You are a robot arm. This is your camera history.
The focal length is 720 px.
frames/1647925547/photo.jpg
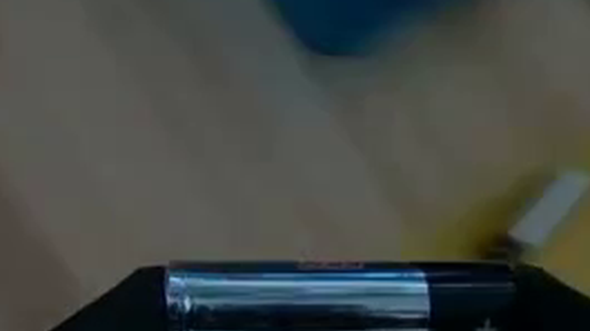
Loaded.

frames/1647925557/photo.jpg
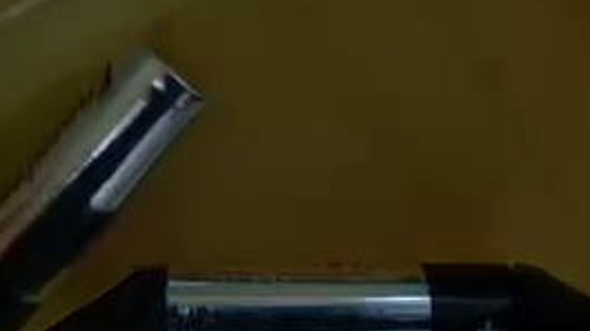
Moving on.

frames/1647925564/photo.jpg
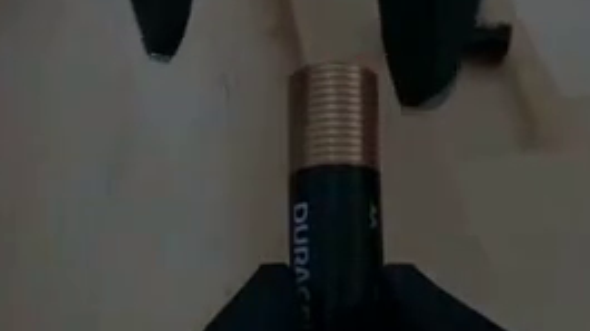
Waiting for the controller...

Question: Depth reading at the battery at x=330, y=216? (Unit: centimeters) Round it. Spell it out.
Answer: Ten centimetres

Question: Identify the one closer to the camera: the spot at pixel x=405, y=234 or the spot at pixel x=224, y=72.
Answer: The spot at pixel x=405, y=234

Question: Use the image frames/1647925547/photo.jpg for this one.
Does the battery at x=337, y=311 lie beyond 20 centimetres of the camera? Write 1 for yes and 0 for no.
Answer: 0

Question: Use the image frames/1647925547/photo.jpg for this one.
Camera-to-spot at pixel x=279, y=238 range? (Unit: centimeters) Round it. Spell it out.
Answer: Twenty-six centimetres

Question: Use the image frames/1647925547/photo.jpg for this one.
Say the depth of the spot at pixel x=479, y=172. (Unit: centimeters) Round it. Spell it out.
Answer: Twenty-eight centimetres

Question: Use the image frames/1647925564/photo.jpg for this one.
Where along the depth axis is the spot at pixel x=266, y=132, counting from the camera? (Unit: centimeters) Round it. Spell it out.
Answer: Twenty-six centimetres

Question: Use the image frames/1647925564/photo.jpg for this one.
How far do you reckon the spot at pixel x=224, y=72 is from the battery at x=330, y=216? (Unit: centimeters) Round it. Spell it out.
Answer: Nineteen centimetres

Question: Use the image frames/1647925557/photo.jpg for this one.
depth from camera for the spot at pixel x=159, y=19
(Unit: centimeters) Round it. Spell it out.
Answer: Ten centimetres

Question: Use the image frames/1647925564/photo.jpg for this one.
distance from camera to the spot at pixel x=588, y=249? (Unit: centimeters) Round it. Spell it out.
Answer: Twenty-three centimetres

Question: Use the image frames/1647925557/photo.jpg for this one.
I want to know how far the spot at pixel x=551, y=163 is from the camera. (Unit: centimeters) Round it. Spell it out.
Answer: Eleven centimetres

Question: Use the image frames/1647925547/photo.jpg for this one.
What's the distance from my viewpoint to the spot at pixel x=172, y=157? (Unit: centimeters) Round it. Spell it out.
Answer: Twenty-six centimetres

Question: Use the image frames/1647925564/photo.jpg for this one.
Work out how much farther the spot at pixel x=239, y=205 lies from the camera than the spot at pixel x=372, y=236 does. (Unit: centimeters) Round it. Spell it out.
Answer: Thirteen centimetres

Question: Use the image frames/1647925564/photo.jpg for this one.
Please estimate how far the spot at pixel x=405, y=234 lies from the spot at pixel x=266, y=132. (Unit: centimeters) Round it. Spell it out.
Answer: Six centimetres

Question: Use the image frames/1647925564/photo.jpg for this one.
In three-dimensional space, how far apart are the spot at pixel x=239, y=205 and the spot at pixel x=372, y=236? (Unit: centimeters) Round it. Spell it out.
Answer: Fourteen centimetres

